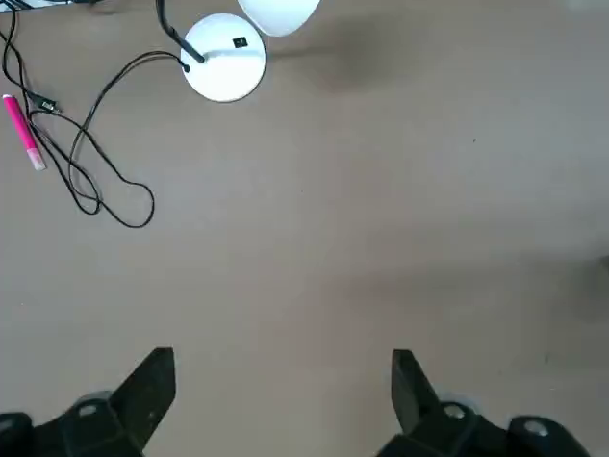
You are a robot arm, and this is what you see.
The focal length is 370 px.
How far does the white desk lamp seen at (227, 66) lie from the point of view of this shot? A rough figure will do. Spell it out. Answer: sixty-one centimetres
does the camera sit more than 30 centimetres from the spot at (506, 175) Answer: yes
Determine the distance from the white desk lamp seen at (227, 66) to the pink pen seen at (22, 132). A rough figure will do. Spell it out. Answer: thirty-six centimetres
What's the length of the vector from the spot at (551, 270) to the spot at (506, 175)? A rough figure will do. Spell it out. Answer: eighteen centimetres
